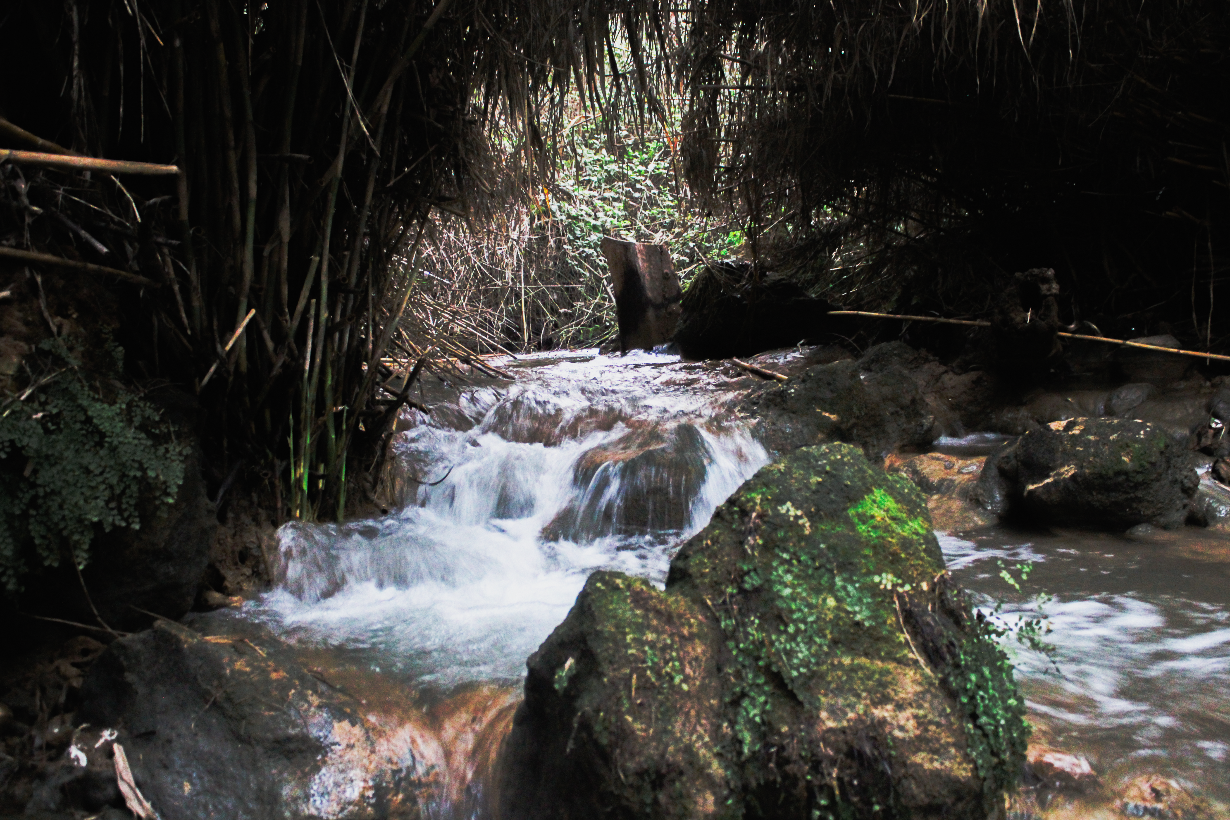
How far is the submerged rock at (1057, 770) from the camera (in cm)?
194.6
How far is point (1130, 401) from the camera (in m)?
5.16
